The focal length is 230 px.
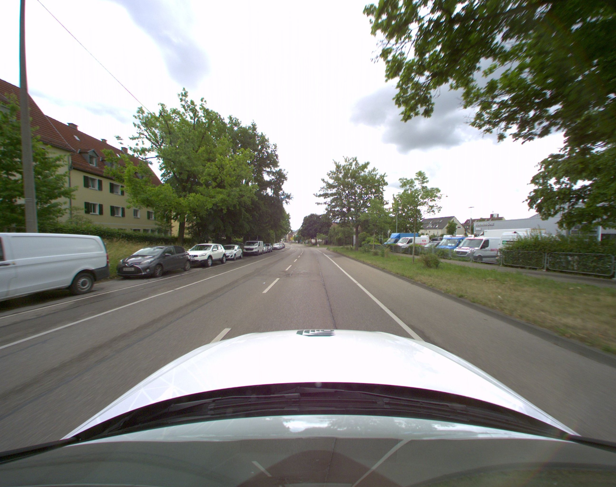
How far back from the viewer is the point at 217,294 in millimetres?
7155

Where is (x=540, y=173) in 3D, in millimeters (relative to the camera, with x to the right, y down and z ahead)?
(10337, -3080, 10442)

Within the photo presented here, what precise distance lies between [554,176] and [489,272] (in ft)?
17.1

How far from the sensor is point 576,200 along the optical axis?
9649mm

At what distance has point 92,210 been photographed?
27.1 metres

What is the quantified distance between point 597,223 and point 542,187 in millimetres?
3169

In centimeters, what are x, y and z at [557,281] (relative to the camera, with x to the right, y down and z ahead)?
(751, 119, 705)

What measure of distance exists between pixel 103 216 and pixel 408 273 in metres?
35.4

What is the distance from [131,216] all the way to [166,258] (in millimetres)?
28873

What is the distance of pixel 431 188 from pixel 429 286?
7880mm

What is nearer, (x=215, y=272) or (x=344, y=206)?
(x=215, y=272)

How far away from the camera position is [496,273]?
27.5 ft

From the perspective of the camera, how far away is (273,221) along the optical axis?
49.4 meters

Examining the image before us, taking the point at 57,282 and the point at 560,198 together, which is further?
the point at 560,198

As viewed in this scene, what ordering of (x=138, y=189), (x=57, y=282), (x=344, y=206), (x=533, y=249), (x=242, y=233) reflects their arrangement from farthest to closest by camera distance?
(x=242, y=233)
(x=344, y=206)
(x=138, y=189)
(x=533, y=249)
(x=57, y=282)

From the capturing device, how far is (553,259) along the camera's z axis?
10624mm

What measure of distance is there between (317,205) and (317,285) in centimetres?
2488

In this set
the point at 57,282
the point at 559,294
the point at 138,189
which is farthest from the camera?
the point at 138,189

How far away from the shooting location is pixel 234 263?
18.2m

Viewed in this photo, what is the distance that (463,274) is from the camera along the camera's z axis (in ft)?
29.2

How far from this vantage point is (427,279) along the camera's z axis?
27.4ft

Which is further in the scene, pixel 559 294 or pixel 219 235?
pixel 219 235

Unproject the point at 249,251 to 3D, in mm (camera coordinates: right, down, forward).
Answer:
(-7896, 1217, 29093)
